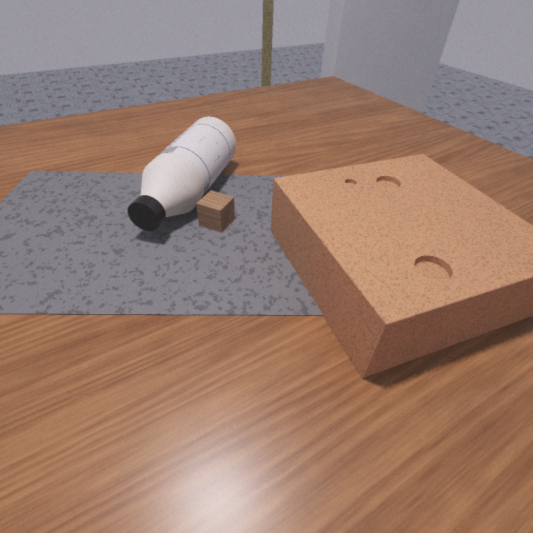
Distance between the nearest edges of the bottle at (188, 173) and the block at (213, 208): 5 mm
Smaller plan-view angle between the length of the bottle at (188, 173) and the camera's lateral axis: 75 degrees
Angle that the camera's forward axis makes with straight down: 47 degrees
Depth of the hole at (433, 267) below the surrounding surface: 5 mm
